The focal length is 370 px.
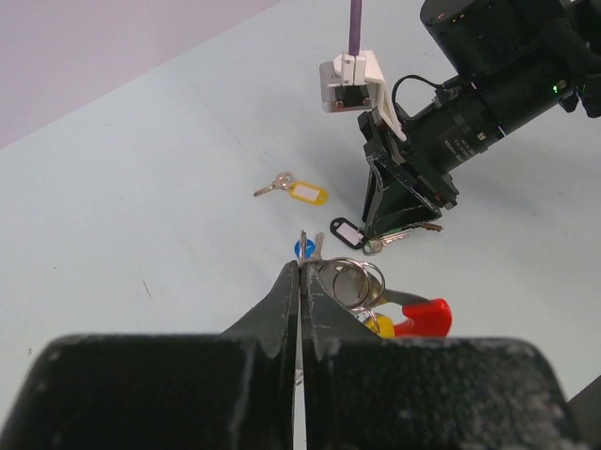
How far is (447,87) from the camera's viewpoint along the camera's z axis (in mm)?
278

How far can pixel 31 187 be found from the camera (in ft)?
1.705

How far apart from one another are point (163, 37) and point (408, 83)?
40.1 centimetres

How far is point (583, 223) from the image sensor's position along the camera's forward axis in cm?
36.0

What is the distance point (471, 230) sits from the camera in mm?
376

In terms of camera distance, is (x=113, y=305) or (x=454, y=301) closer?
(x=454, y=301)

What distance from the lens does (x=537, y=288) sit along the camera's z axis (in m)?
0.337

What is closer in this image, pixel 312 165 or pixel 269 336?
pixel 269 336

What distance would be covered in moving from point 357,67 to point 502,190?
0.783ft

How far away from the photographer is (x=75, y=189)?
19.81 inches

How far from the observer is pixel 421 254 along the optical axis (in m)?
0.372

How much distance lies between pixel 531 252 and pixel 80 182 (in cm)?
56.3

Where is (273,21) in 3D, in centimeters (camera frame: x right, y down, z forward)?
(-5.1, -35.5, 62.5)

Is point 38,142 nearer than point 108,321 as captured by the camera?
No

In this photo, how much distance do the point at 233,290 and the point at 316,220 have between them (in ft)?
0.389

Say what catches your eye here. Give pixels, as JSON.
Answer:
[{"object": "keyring", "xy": [353, 281]}, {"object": "small yellow tag", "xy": [377, 325]}]

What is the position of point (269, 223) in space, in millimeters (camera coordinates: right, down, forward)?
(-40, -5, 421)

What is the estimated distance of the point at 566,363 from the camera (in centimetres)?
30.4
